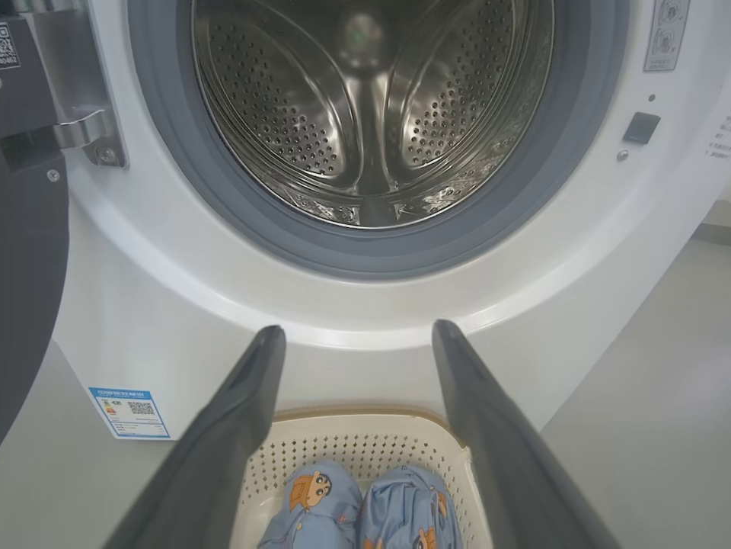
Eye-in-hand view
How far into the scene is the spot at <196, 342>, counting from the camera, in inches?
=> 14.5
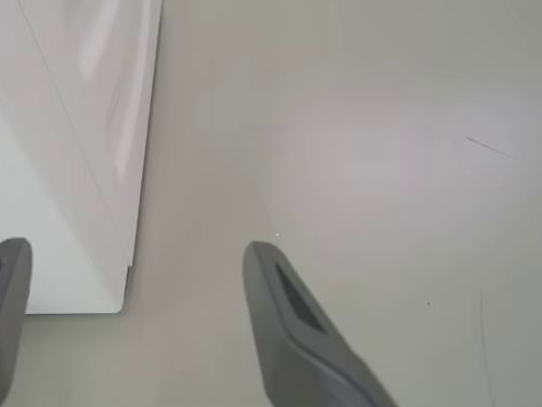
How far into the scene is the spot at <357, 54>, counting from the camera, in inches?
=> 21.6
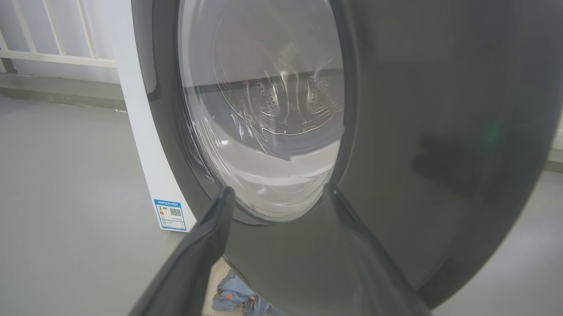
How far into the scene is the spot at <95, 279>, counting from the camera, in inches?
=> 20.3
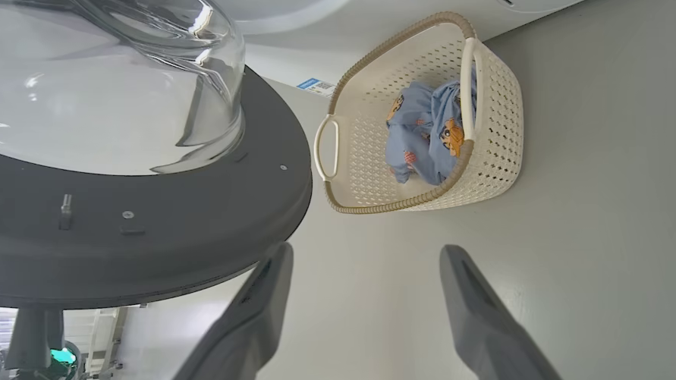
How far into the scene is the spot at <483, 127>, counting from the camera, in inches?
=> 15.0
